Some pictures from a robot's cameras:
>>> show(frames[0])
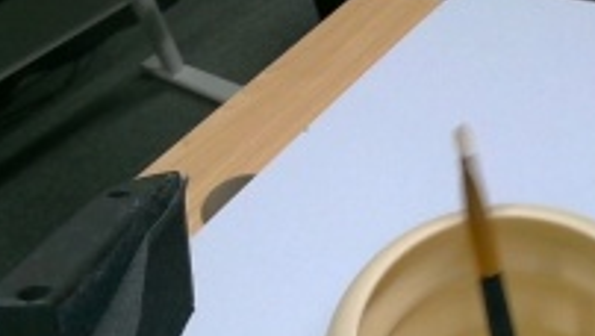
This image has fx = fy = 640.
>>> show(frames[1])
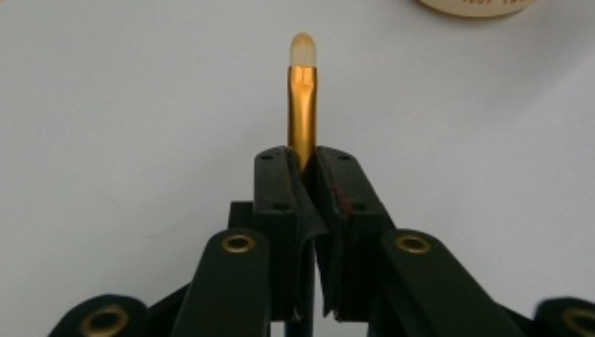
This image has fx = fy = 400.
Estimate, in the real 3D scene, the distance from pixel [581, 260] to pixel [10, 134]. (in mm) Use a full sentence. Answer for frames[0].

The distance of pixel [581, 260] from pixel [10, 134] is about 1834 mm.

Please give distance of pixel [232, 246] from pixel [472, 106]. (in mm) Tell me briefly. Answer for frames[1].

Straight-line distance, pixel [232, 246] to pixel [472, 106]: 190 mm.

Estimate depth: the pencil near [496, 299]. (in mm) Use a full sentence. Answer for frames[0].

In camera coordinates, the pencil near [496, 299] has a depth of 178 mm.

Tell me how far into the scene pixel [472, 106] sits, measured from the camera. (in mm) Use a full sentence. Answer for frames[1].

Pixel [472, 106] sits 223 mm from the camera.

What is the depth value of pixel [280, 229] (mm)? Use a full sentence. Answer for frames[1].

Pixel [280, 229] has a depth from the camera of 79 mm.

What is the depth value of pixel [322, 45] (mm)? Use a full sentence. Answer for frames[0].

Pixel [322, 45] has a depth from the camera of 505 mm.

